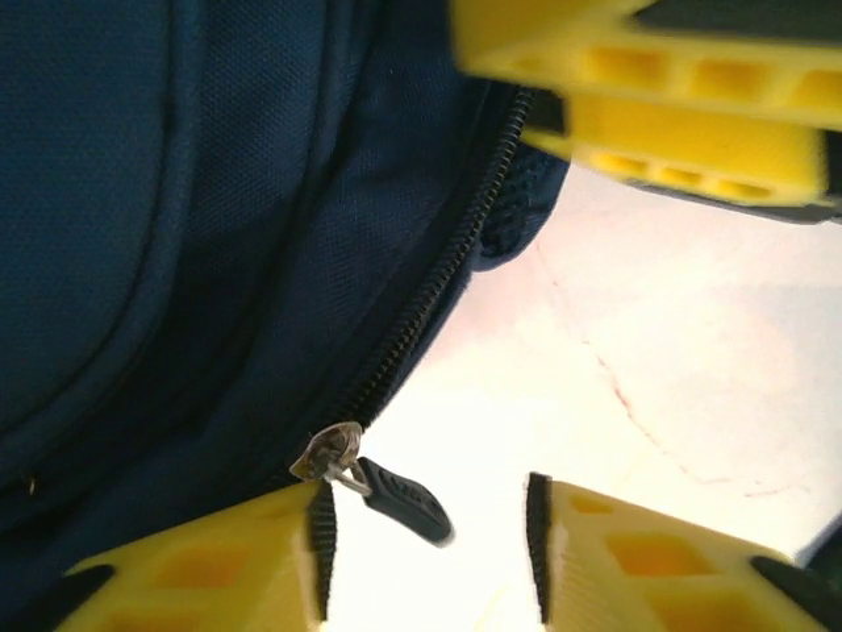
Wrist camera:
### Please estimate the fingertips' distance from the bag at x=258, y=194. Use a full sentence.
Right now, the bag at x=258, y=194 is 6.2 centimetres from the gripper tips.

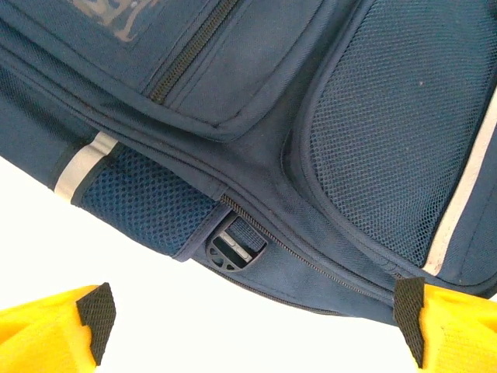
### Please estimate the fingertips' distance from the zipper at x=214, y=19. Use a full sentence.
Right now, the zipper at x=214, y=19 is 10.4 centimetres from the gripper tips.

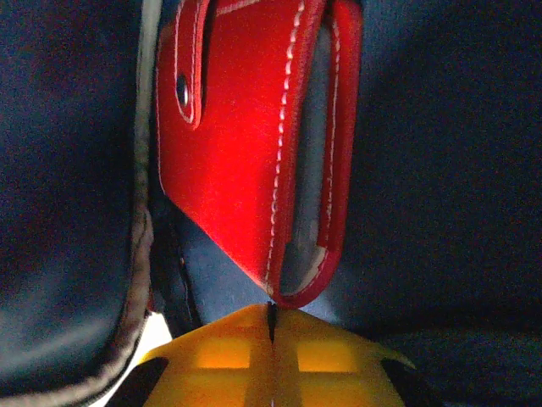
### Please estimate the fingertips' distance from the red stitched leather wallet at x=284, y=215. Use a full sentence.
Right now, the red stitched leather wallet at x=284, y=215 is 3.1 centimetres from the gripper tips.

